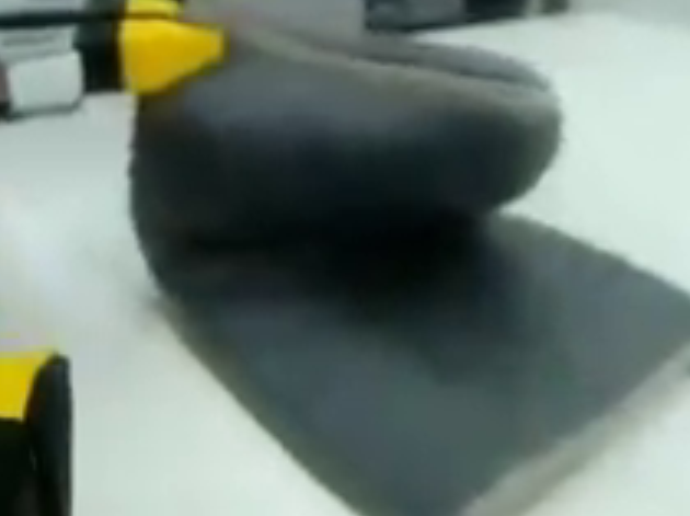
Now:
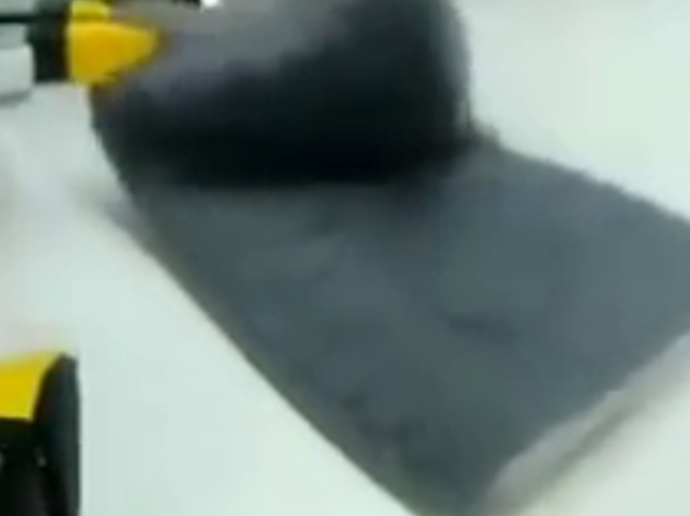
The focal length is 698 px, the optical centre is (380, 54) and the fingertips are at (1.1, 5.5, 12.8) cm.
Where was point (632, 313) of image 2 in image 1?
[591, 364]
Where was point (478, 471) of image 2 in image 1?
[445, 507]
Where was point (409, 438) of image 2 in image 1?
[384, 474]
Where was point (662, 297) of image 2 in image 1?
[621, 349]
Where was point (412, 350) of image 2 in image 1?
[389, 396]
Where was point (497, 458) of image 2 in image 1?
[463, 495]
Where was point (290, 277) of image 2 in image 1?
[286, 321]
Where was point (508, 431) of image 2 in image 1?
[473, 470]
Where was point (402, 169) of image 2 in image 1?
[390, 217]
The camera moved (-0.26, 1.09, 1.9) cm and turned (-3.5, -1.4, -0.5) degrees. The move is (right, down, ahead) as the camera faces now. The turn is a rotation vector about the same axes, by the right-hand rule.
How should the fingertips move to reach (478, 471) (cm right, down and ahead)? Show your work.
Match in image 1: (445, 507)
Lens distortion: too large to triangulate
Depth by eye ~ 16.7 cm
Right of the camera ~ 2.7 cm
Down from the camera ~ 11.6 cm
Offset = (right, down, depth) - fingertips = (2.7, 11.6, 16.7) - (1.1, 5.5, 12.8) = (1.6, 6.1, 3.9) cm
Between the fingers? no
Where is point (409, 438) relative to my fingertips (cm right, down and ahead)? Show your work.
Match in image 1: (384, 474)
Lens distortion: too large to triangulate
Depth by eye ~ 18.4 cm
Right of the camera ~ 0.8 cm
Down from the camera ~ 11.4 cm
Offset = (right, down, depth) - fingertips = (0.8, 11.4, 18.4) - (1.1, 5.5, 12.8) = (-0.3, 5.9, 5.6) cm
Between the fingers? no
